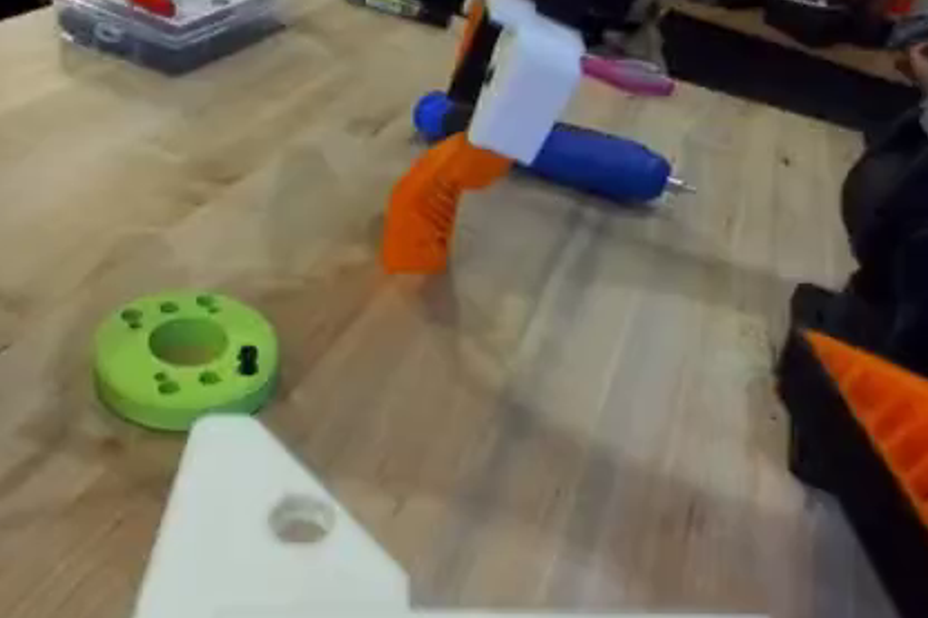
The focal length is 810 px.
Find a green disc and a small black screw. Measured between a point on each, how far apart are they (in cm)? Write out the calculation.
Green disc: pixel (184, 344), depth: about 41.0 cm
Small black screw: pixel (248, 351), depth: about 38.3 cm
Gap across the image: about 3.8 cm
Depth gap = 41.0 - 38.3 = 2.7 cm
Distance = sqrt(gap across the image^2 + depth gap^2) = sqrt(3.8^2 + 2.7^2) = 4.7 cm
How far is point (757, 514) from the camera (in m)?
0.39
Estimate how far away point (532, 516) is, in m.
0.37
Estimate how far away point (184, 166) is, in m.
0.57
